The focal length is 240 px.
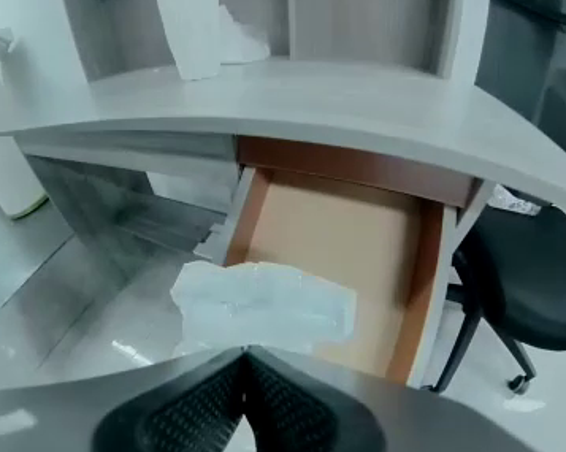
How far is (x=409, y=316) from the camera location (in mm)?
207

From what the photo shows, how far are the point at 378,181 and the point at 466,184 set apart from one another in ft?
0.227

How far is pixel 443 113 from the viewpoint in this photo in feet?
0.522

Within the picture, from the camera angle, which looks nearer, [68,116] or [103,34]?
[68,116]

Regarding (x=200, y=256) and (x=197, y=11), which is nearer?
(x=197, y=11)

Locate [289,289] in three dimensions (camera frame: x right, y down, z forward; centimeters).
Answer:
(0.4, 3.2, 12.1)

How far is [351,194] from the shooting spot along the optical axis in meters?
0.260

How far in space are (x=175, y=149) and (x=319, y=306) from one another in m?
0.208

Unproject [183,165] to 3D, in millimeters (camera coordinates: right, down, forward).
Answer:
(-107, -67, 243)

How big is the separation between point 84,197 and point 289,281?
78.2cm

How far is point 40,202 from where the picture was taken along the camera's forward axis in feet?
2.546

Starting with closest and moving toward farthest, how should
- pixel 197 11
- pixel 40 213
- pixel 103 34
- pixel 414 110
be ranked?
pixel 414 110 → pixel 197 11 → pixel 103 34 → pixel 40 213

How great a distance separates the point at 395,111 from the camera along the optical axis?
0.498 ft

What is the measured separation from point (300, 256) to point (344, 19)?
0.467 metres

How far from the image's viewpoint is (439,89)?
0.232m

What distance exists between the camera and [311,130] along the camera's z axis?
0.135 m

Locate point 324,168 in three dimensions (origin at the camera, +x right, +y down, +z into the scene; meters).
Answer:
(0.034, -0.047, 0.196)

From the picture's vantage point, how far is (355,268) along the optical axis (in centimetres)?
24.0

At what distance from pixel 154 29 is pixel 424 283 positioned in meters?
0.786

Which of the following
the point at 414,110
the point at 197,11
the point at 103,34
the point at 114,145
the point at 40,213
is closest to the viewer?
the point at 414,110

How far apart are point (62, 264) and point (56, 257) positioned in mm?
34

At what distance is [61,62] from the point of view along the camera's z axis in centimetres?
60.6
